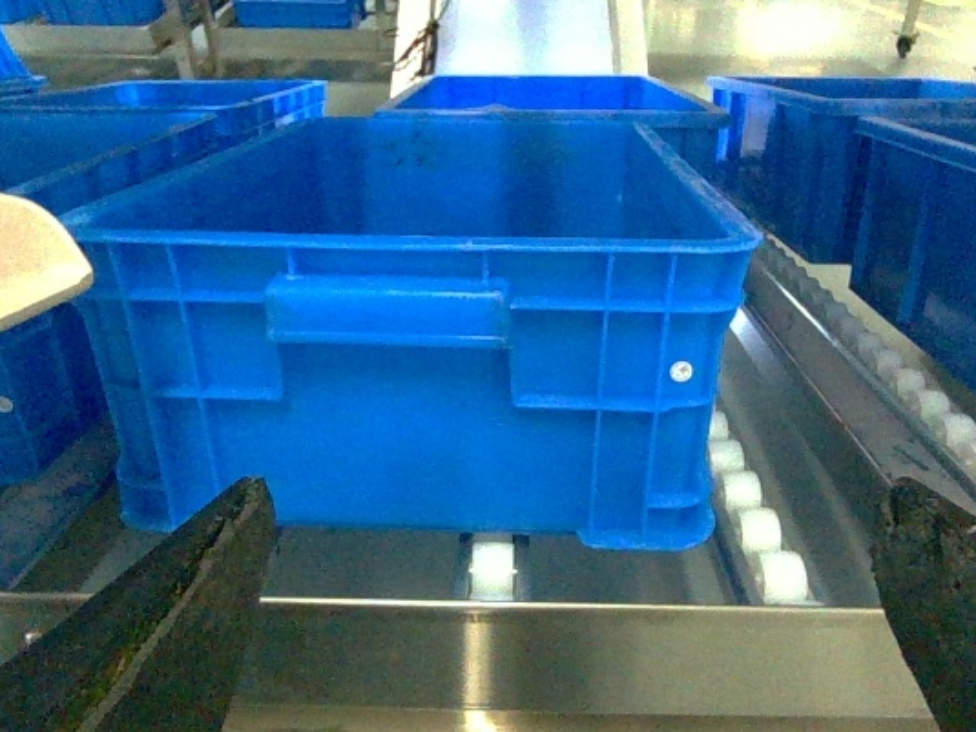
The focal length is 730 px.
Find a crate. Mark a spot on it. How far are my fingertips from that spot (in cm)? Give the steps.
Where the fingertips would meet: at (566, 507), depth ≈ 10.1 cm
Crate: at (455, 324), depth ≈ 30.7 cm
Forward = object depth − fingertip depth = 30.7 − 10.1 = 20.6 cm
Right of the fingertips ≈ -2.8 cm
Down from the fingertips ≈ -3.0 cm
Straight-line distance = √(forward² + right² + down²) = √(20.6² + (-2.8)² + (-3.0)²) = 21.0 cm
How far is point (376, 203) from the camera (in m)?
0.737
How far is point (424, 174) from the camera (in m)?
0.723
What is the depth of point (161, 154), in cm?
62.4
